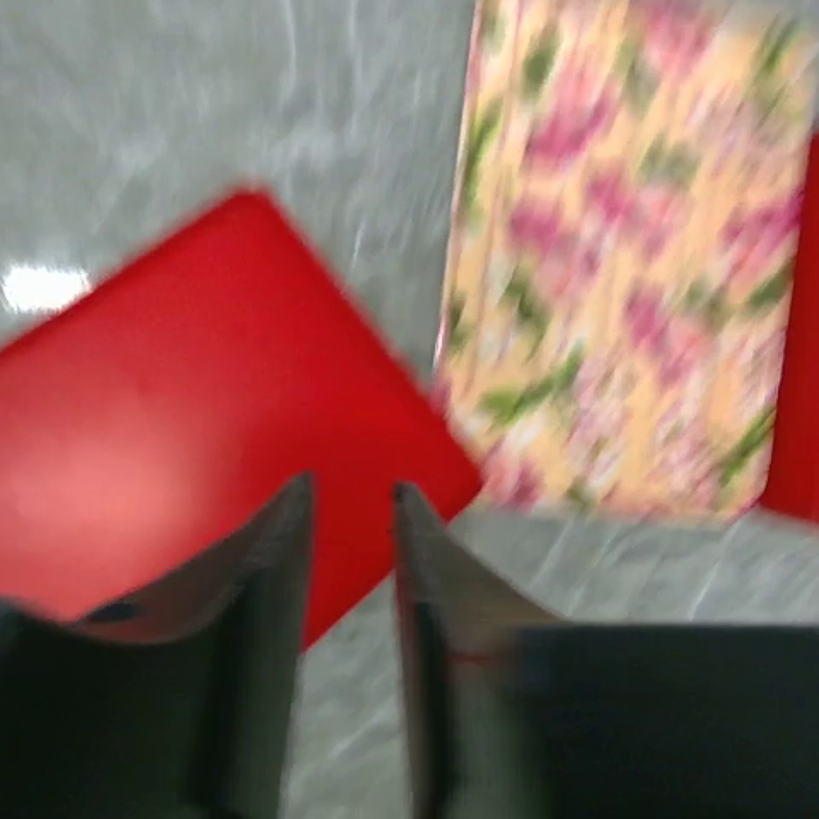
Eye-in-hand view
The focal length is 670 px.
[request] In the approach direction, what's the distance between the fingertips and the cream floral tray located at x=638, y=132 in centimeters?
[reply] About 29.3 cm.
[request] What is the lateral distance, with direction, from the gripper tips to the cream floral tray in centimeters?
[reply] Right 15.3 cm.
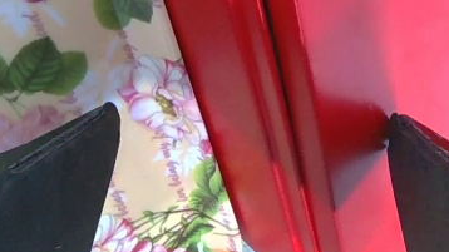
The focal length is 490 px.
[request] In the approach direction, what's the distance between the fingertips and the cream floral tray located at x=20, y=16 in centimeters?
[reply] About 1.7 cm.
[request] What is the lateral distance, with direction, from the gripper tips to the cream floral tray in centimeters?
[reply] Left 6.6 cm.
